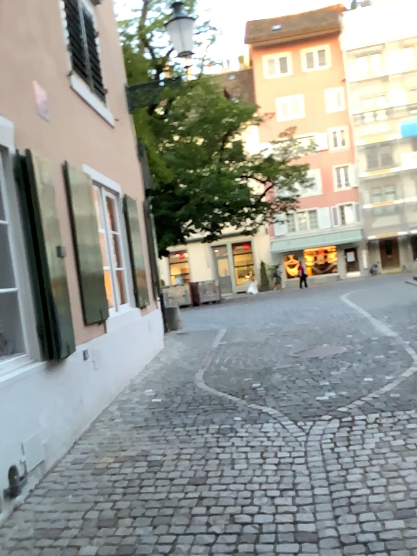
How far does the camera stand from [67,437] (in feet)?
14.7

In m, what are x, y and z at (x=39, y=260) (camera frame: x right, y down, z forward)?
(-1.22, -0.12, 4.21)

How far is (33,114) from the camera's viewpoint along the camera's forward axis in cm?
471

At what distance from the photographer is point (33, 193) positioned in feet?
13.8

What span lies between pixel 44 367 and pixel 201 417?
57.3 inches

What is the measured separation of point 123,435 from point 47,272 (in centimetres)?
144

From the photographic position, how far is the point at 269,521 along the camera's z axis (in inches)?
115

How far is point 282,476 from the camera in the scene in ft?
11.4

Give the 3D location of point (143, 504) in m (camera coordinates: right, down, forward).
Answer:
(-0.37, 1.28, 3.25)

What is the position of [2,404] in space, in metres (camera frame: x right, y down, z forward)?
(-1.21, 0.74, 3.40)

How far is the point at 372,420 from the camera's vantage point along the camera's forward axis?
4.32 metres

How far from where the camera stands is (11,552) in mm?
2814

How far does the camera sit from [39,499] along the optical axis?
11.3 ft

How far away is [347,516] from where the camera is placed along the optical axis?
2887mm
